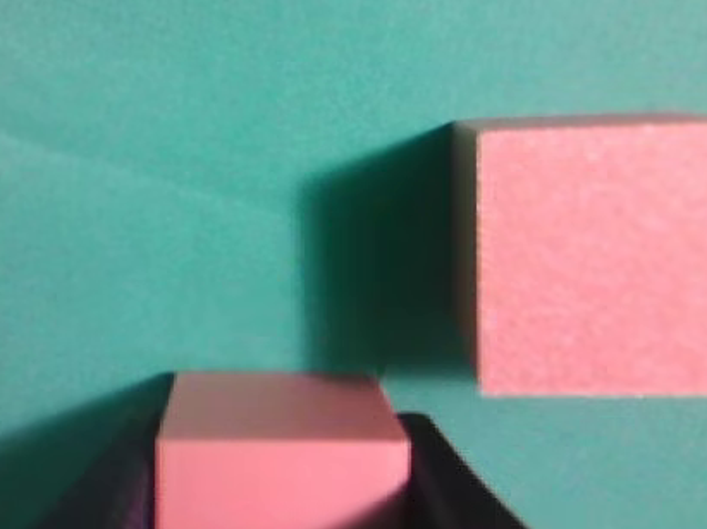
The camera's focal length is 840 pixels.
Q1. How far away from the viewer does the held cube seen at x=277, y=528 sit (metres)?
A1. Close to 0.103m.

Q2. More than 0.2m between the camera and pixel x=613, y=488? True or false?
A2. False.

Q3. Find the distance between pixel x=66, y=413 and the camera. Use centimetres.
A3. Roughly 13.8cm.

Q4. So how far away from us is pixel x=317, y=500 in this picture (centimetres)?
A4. About 10.3cm.

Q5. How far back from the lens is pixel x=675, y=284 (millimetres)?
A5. It's roughly 101mm from the lens.

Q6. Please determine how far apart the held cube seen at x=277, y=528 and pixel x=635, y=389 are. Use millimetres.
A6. It comes to 45mm.

